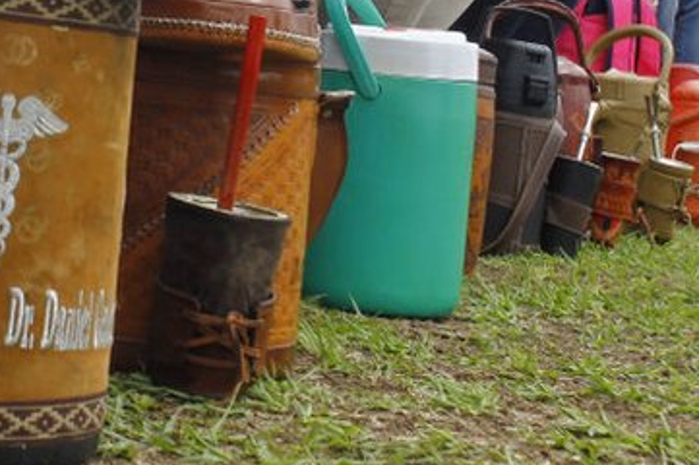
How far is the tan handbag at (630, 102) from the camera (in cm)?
390.6
